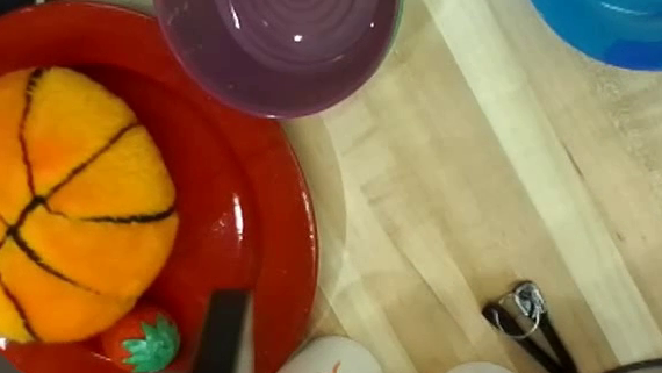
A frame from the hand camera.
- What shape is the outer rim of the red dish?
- Round
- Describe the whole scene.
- A pale wooden surface holds a large red plate with a plush orange ball marked with black lines and a small red item with a green leafy top. A purple bowl sits at the top, and part of a blue object shows in the upper right corner. Near the bottom are a dark strap with a metal ring and the edges of some whitish objects.
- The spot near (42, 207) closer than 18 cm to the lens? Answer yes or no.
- no
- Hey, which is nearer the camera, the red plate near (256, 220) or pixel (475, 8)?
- pixel (475, 8)
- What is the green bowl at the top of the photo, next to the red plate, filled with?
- The bowl is purple, and it looks empty.
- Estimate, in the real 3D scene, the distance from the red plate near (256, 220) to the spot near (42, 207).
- 12.2 cm
